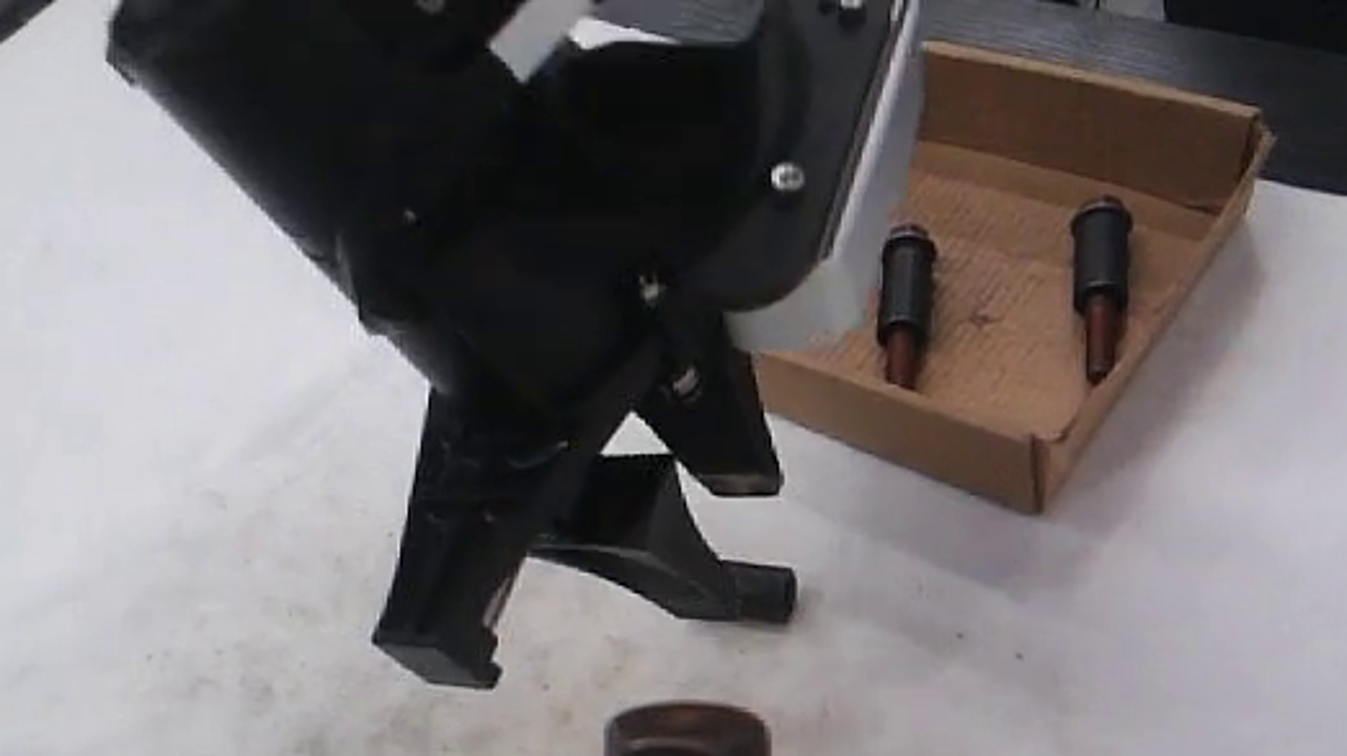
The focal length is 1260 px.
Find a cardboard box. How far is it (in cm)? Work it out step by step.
Position in the image: (1023, 140)
Endpoints: (904, 466), (1114, 78)
Size in the image = √((1114 - 904)² + (466 - 78)²) = 441 px
Actual size ≈ 15.7 cm
Depth = focal length × actual size / size in the image = 1260 × 15.7 / 441 = 44.9 cm
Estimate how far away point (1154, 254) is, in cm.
44.4
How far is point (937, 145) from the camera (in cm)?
49.9
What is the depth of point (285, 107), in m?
0.204
